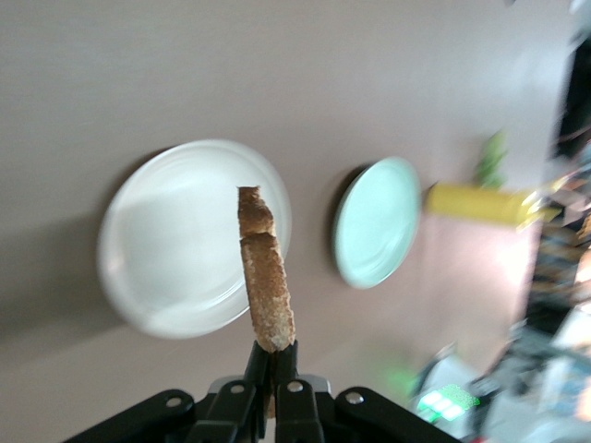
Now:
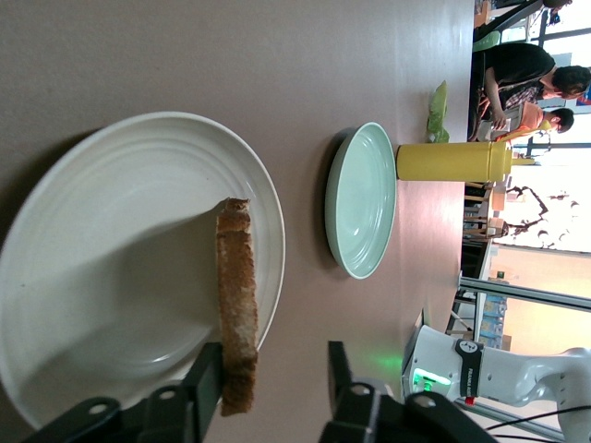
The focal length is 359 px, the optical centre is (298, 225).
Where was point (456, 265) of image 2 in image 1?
[507, 314]
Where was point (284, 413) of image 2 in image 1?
hidden
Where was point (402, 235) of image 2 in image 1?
[428, 263]
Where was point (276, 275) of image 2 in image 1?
hidden
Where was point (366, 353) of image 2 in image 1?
[367, 359]
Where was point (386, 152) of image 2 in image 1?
[410, 186]
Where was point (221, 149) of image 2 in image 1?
[246, 164]
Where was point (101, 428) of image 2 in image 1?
on the gripper
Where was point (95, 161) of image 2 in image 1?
[163, 162]
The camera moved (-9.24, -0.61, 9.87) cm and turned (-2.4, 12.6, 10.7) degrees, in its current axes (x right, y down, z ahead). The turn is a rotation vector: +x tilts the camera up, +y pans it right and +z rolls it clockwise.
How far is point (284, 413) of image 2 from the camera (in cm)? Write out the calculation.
Same point in image 1: hidden, so can't triangulate
Estimated depth: about 38.8 cm
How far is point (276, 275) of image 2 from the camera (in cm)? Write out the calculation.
Same point in image 1: hidden, so can't triangulate
Estimated depth: about 31.2 cm
